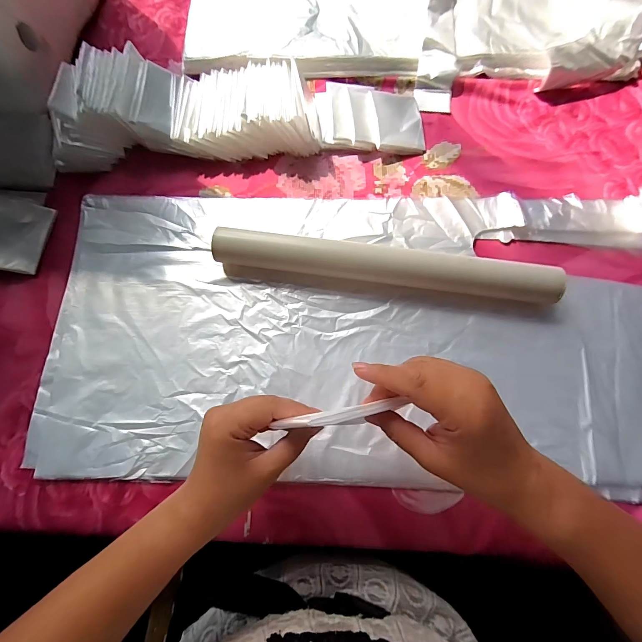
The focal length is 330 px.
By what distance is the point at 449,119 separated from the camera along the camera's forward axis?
0.425m

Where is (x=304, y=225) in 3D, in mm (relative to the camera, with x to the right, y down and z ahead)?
(-19, -111, 383)

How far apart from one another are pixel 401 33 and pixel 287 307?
39.6 cm

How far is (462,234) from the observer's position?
38.1 cm

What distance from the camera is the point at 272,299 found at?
14.49 inches

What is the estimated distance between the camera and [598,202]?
0.385 meters

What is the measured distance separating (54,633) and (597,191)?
639 millimetres

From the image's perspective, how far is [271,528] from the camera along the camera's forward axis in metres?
0.319

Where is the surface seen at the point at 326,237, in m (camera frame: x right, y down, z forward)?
(0.006, -0.096, 0.380)

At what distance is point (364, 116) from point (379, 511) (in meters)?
0.439

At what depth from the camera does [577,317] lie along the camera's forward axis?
0.354 metres

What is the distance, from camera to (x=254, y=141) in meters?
0.396

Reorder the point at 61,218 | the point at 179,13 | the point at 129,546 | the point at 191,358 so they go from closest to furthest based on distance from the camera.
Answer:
the point at 129,546 → the point at 191,358 → the point at 61,218 → the point at 179,13

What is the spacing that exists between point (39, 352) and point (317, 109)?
1.425 feet

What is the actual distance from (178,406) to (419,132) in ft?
1.413

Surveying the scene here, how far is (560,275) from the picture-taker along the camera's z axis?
32.6 cm

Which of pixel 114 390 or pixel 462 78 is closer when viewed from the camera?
pixel 114 390

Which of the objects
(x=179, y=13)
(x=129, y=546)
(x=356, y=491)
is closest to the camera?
(x=129, y=546)

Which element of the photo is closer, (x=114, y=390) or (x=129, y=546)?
(x=129, y=546)

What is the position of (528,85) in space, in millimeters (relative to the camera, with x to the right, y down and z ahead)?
(272, -308, 433)

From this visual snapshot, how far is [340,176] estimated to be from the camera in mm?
410

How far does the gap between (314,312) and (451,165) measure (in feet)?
0.839

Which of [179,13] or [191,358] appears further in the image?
[179,13]
